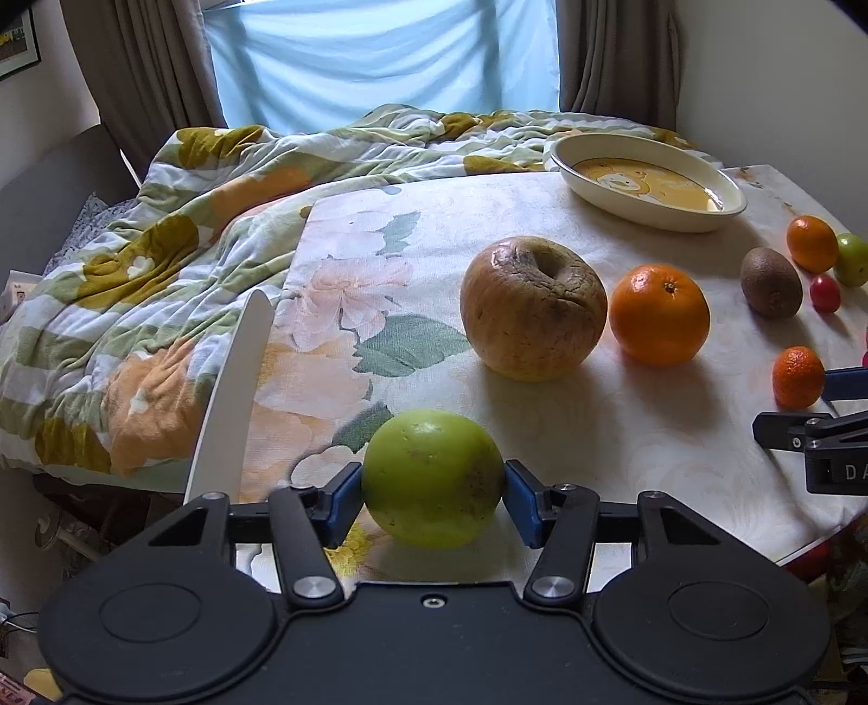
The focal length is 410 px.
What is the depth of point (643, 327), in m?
0.18
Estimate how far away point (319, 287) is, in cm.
26.7
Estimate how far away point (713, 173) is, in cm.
30.8
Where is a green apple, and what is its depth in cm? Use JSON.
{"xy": [432, 475], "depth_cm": 12.0}
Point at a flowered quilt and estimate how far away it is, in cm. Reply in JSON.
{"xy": [113, 356], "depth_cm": 54.3}
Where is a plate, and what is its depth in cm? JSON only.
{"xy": [646, 182], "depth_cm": 33.3}
